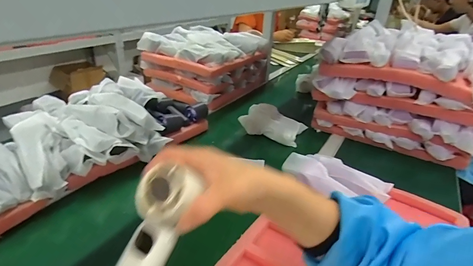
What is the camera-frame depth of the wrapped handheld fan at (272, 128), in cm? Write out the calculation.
Edges: (242, 115), (301, 133)
Actual span parallel to the image plane ≈ 19.8 cm
Apparent span = √((301 − 242)² + (133 − 115)²) = 62 px
Focal length ≈ 290 px
Depth = focal length × actual span / apparent span = 290 × 19.8 / 62 = 92.6 cm
